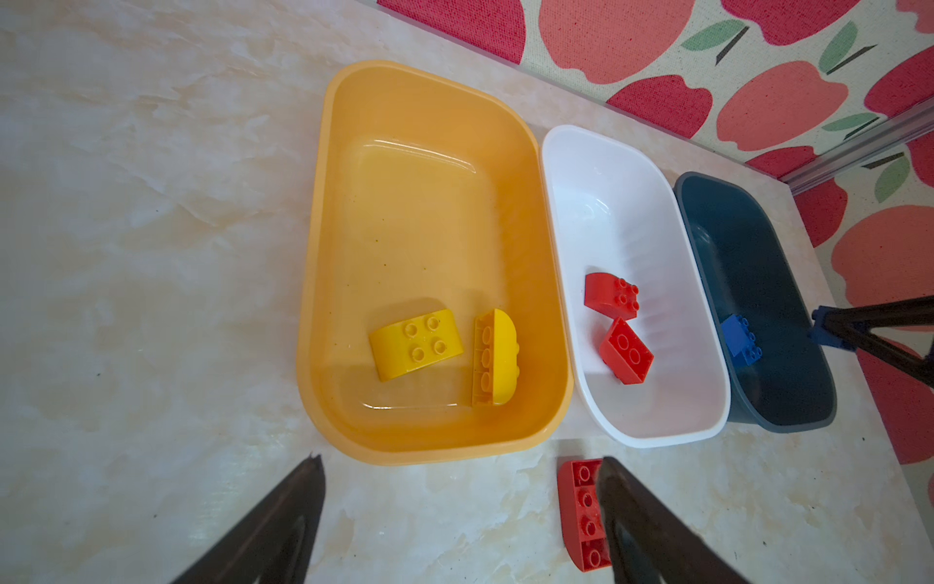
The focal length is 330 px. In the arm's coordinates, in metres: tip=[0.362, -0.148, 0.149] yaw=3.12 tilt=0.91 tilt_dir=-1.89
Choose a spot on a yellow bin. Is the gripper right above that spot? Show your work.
Yellow bin: pixel (429, 236)
Going straight down, the gripper lands at: (402, 456)
Offset right in the picture ~ 0.027 m
Offset up in the picture ~ 0.151 m
Picture right, in the arm's axes = (cos(yaw), sin(yaw)) = (cos(3.12), sin(3.12)) = (-1.000, 0.022)
Picture up, in the arm's axes = (-sin(yaw), cos(yaw)) = (-0.022, -1.000)
Move = offset right * picture right + offset up * picture up = 0.027 * (-1.000, 0.022) + 0.151 * (-0.022, -1.000) = (-0.030, -0.150) m
Target = tip + move = (0.362, -0.148) + (-0.030, -0.150) = (0.332, -0.298) m
Distance to move = sqrt((-0.030)**2 + (-0.150)**2) = 0.153 m
Lined up (within 0.02 m)? 0.153 >= 0.02, so no
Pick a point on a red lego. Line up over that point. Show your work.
Red lego: pixel (627, 355)
Going straight down, the gripper lands at: (402, 456)
Offset right in the picture ~ 0.206 m
Offset up in the picture ~ 0.066 m
Picture right, in the arm's axes = (cos(yaw), sin(yaw)) = (cos(3.12), sin(3.12)) = (-1.000, 0.022)
Picture up, in the arm's axes = (-sin(yaw), cos(yaw)) = (-0.022, -1.000)
Move = offset right * picture right + offset up * picture up = 0.206 * (-1.000, 0.022) + 0.066 * (-0.022, -1.000) = (-0.207, -0.061) m
Target = tip + move = (0.362, -0.148) + (-0.207, -0.061) = (0.155, -0.209) m
Distance to move = sqrt((-0.207)**2 + (-0.061)**2) = 0.216 m
Lined up to begin with (within 0.02 m)? 0.216 >= 0.02, so no
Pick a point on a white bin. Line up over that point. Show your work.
White bin: pixel (618, 226)
Going straight down, the gripper lands at: (402, 456)
Offset right in the picture ~ 0.243 m
Offset up in the picture ~ 0.206 m
Picture right, in the arm's axes = (cos(yaw), sin(yaw)) = (cos(3.12), sin(3.12)) = (-1.000, 0.022)
Picture up, in the arm's axes = (-sin(yaw), cos(yaw)) = (-0.022, -1.000)
Move = offset right * picture right + offset up * picture up = 0.243 * (-1.000, 0.022) + 0.206 * (-0.022, -1.000) = (-0.248, -0.201) m
Target = tip + move = (0.362, -0.148) + (-0.248, -0.201) = (0.114, -0.349) m
Distance to move = sqrt((-0.248)**2 + (-0.201)**2) = 0.319 m
Lined up to begin with (within 0.02 m)? 0.319 >= 0.02, so no
